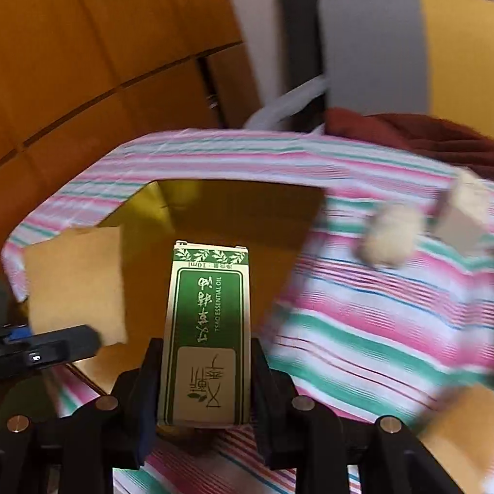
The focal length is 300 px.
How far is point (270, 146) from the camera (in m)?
0.500
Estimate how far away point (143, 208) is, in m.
0.436
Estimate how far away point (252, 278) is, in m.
0.296
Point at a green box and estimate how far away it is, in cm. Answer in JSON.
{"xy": [205, 360], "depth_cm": 10.5}
